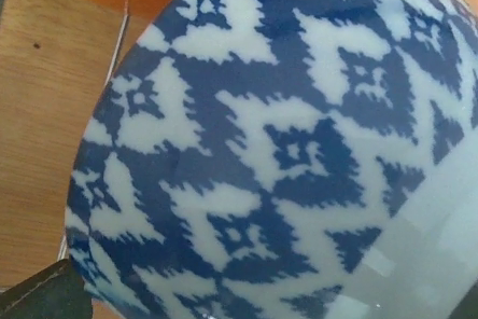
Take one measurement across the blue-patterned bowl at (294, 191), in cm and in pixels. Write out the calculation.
Physical size: about 6.6 cm
Edge pixels: (141, 37), (463, 295)
Size in the image = sqrt((463 - 141)^2 + (295 - 37)^2) = 413 px
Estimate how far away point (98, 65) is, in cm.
13.7
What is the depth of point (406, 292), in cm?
6.7
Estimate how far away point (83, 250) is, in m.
0.072
